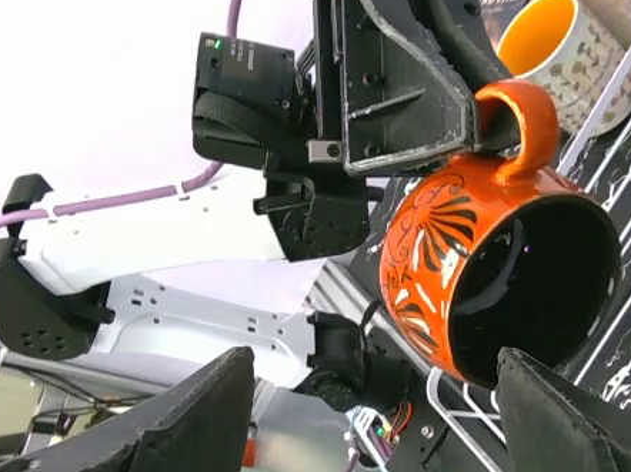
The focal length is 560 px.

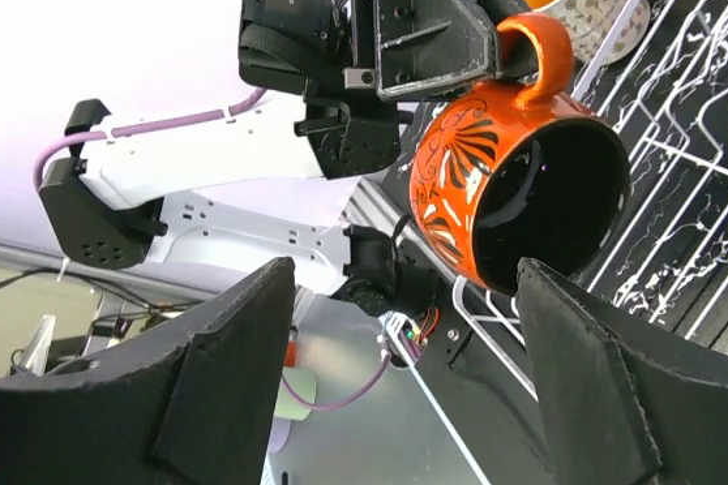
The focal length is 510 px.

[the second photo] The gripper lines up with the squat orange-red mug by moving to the right.
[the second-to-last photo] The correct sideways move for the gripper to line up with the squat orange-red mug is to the right.
